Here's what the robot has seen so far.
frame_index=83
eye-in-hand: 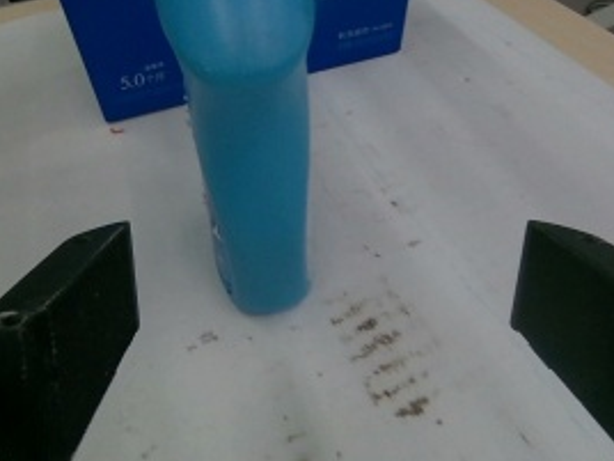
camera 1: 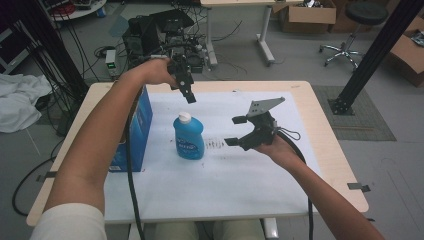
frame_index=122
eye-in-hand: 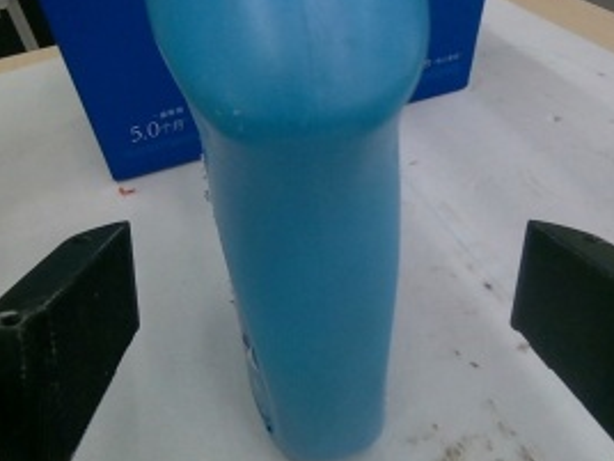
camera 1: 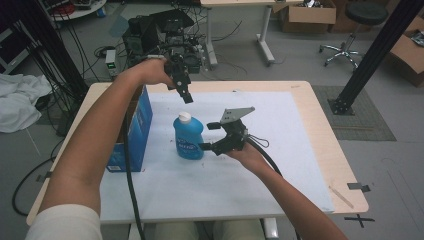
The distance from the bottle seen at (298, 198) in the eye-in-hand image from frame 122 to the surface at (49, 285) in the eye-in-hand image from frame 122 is 4.3 centimeters.
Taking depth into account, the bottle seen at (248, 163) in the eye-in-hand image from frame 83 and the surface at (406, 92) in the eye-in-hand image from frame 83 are 24.1 centimeters apart.
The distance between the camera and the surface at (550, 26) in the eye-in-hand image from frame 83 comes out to 48.0 centimeters.
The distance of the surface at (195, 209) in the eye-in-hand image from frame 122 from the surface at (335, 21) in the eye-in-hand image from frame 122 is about 21.4 centimeters.
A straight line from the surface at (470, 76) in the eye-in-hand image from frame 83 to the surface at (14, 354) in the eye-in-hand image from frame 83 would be 39.5 centimeters long.
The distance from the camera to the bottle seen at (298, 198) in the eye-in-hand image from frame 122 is 8.9 centimeters.
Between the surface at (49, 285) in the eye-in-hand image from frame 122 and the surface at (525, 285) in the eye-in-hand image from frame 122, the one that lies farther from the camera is the surface at (525, 285) in the eye-in-hand image from frame 122.
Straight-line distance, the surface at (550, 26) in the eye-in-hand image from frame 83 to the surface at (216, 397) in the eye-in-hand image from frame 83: 45.9 centimeters.
